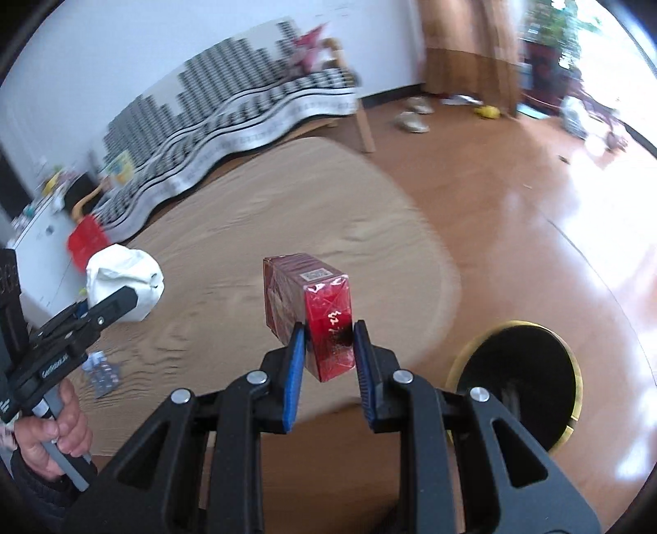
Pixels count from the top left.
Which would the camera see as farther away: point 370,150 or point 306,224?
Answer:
My answer is point 370,150.
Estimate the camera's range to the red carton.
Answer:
4.5 inches or so.
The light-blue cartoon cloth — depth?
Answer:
The camera can't see the light-blue cartoon cloth from here.
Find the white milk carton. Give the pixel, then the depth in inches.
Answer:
There isn't a white milk carton in this view.
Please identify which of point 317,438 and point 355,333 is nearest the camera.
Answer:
Point 355,333 is in front.
